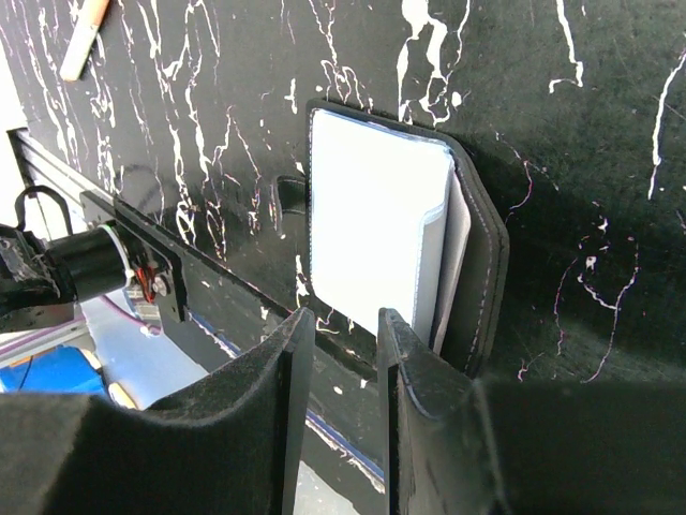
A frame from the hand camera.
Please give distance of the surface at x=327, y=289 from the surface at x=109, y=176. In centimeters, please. They're about 31.0 cm apart.
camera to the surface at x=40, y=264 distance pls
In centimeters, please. Approximately 39.4 cm.
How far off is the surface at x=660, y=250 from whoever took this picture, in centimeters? Around 13.3 cm.
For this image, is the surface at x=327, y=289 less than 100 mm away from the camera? no
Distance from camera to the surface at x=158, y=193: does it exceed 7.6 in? yes
